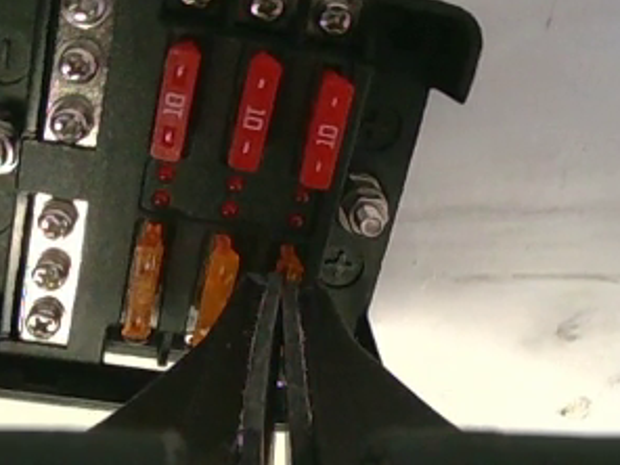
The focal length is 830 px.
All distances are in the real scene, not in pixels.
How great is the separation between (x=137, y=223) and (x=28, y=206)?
0.77 inches

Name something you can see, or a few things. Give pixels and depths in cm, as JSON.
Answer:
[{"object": "fuse box", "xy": [187, 170], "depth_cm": 14.6}]

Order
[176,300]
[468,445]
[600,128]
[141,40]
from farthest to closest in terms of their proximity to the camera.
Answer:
[600,128], [176,300], [141,40], [468,445]

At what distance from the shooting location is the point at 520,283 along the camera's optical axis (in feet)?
0.624

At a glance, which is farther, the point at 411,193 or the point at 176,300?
the point at 411,193

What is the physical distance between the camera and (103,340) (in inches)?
6.16

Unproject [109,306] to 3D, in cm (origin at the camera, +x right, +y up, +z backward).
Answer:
(-3.7, -1.4, -15.4)

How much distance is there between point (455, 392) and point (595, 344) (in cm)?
3.6

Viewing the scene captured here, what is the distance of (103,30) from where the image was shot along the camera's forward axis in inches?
5.28

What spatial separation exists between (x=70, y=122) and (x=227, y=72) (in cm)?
2.8

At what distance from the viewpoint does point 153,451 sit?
39 mm

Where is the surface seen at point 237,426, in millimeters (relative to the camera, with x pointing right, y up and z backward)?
(-7, -19, -81)

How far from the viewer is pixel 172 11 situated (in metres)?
0.135

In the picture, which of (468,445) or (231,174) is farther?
(231,174)

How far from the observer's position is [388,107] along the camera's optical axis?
15.1cm

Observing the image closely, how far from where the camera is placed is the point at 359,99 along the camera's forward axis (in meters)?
0.144

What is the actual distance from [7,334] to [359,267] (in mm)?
68

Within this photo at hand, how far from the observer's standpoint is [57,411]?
191mm
